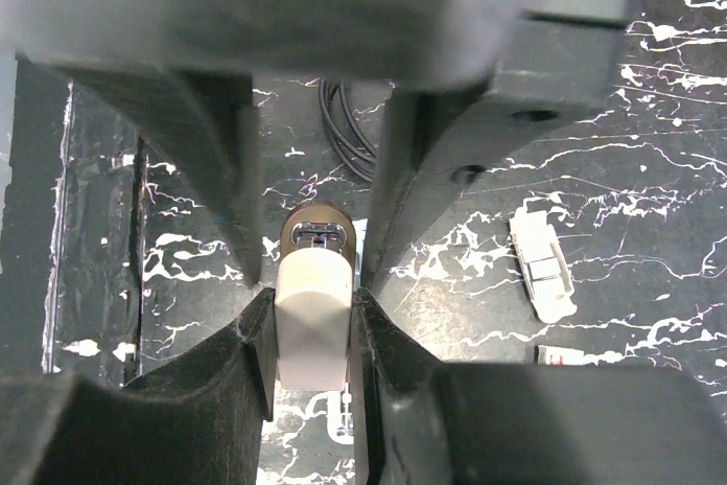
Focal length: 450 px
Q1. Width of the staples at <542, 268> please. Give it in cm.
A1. about 3.4 centimetres

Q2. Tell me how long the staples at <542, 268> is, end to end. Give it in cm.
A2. about 8.5 centimetres

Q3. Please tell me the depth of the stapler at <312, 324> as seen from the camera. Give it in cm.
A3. about 13.0 centimetres

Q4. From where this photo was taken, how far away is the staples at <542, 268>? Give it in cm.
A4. about 34.3 centimetres

